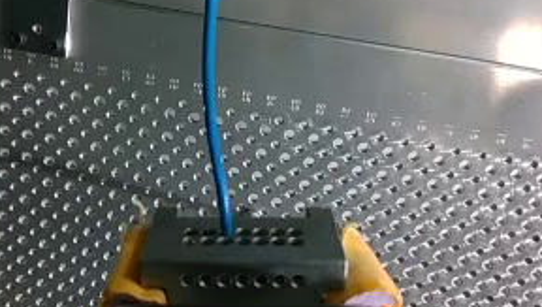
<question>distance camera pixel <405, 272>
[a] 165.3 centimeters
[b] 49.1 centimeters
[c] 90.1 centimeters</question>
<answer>[b]</answer>
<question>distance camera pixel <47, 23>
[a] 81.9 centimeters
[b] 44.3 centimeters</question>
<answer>[b]</answer>
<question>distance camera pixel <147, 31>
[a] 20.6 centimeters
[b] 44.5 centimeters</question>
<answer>[b]</answer>
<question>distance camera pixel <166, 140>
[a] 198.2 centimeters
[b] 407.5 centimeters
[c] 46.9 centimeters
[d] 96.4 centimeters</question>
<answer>[c]</answer>
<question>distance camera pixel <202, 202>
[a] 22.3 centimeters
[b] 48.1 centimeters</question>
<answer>[b]</answer>
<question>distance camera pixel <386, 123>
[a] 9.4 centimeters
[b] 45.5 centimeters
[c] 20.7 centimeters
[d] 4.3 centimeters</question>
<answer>[b]</answer>
